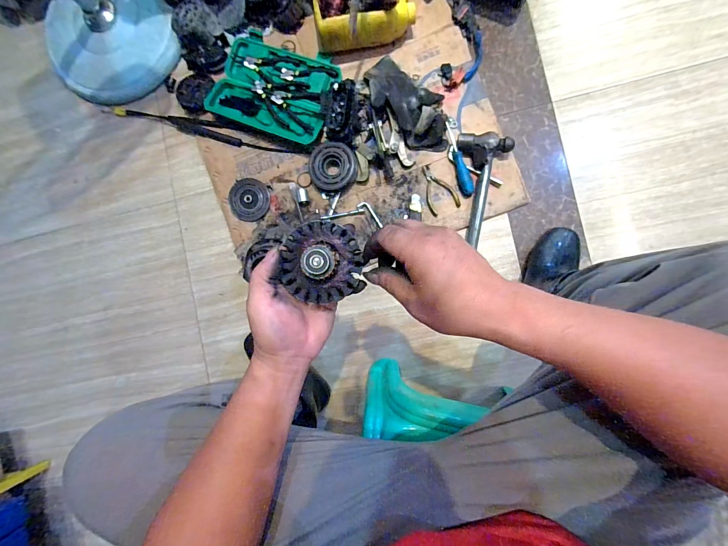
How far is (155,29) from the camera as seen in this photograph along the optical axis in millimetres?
842

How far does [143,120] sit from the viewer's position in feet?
2.863

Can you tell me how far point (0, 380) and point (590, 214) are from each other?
1.574 metres

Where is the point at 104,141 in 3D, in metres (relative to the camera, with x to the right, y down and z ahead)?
(-0.716, -0.362, 0.885)

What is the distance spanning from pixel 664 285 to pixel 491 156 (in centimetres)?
47.8

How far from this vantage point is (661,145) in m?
0.694

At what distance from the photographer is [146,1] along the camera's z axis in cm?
84.9

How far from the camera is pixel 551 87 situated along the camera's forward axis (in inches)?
28.72

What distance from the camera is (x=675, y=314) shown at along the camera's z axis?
0.898 feet

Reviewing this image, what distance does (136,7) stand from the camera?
33.46 inches

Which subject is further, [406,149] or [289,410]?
[406,149]

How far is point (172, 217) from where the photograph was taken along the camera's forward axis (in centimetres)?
85.0

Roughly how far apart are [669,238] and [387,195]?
0.620 m

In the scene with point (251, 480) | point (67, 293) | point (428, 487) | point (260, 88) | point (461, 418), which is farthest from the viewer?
point (67, 293)

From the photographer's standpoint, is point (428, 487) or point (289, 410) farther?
point (428, 487)

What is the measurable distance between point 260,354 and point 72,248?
0.943 meters

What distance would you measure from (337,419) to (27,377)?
872 millimetres

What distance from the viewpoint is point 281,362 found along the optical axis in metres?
0.299

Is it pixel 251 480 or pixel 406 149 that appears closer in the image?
pixel 251 480

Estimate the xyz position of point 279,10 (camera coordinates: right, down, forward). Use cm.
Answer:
(-20.8, -65.0, 78.9)

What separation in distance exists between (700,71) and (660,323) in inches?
32.35

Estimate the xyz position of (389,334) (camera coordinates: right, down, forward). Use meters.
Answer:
(0.061, 0.148, 0.766)

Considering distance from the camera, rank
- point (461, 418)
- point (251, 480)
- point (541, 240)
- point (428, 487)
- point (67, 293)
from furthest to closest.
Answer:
1. point (67, 293)
2. point (541, 240)
3. point (461, 418)
4. point (428, 487)
5. point (251, 480)
